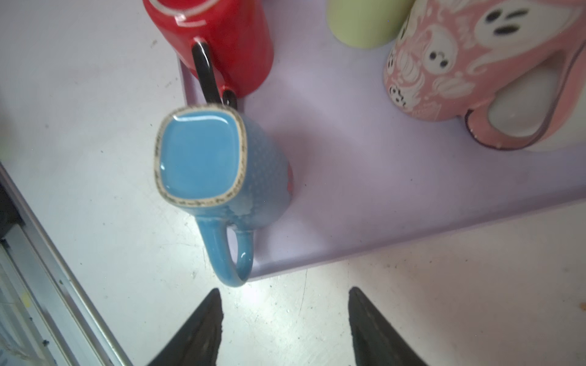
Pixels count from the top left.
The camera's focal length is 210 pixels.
The spot at column 76, row 55 appears at a camera distance of 0.259 m.
The spot at column 128, row 235 appears at a camera distance of 0.219 m.
The spot at column 319, row 84 appears at a camera distance of 0.209 m.
The spot at column 244, row 347 appears at a camera distance of 0.189 m.
The spot at column 468, row 340 appears at a camera distance of 0.166 m.
The spot at column 135, row 248 appears at a camera distance of 0.216 m.
In camera coordinates, the spot at column 281, row 33 has a depth of 0.222 m.
